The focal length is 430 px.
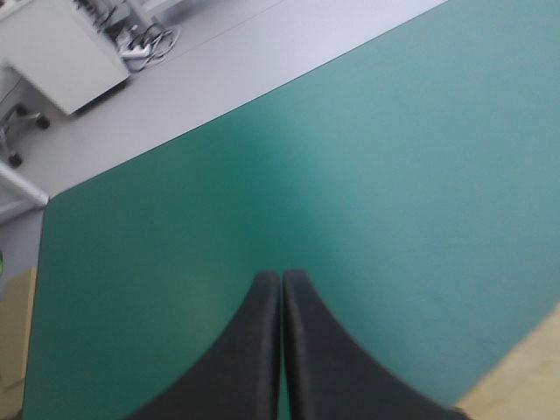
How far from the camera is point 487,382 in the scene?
349mm

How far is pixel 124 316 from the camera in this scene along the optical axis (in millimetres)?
512

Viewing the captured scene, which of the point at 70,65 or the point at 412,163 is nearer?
the point at 412,163

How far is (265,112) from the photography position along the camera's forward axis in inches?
24.05

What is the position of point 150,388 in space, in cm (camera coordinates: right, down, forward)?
(-13.1, 20.7, 45.2)

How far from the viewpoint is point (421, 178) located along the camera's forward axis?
467mm

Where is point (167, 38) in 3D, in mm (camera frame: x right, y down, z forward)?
(-541, -746, 2158)

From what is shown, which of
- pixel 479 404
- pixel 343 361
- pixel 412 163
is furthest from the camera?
pixel 412 163

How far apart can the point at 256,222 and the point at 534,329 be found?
29.1 cm

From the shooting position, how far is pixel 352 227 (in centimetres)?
46.5

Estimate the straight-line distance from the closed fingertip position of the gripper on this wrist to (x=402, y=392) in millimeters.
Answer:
58

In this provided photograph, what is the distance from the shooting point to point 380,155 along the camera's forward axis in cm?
50.1

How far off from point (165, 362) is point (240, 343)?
0.425m

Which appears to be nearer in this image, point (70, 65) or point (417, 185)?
point (417, 185)

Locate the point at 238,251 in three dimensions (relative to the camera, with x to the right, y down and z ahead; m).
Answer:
(-0.045, 0.073, 0.502)

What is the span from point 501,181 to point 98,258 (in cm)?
49.2

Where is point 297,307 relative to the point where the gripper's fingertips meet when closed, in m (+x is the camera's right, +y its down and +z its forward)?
(0.003, -0.006, -0.026)

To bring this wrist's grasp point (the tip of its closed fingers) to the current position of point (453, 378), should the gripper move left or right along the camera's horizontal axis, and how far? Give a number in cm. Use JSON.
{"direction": "right", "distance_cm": 14.3}

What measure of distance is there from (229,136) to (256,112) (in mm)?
53

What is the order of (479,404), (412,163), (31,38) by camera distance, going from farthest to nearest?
(31,38) → (412,163) → (479,404)

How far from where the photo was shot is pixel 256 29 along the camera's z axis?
1.818 metres

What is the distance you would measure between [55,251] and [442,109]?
54.5cm

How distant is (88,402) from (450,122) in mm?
500

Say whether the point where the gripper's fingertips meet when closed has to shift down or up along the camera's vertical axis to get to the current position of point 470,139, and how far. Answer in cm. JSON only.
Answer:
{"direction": "up", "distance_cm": 8.4}

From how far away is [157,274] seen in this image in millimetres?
528

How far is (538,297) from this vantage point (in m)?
0.368
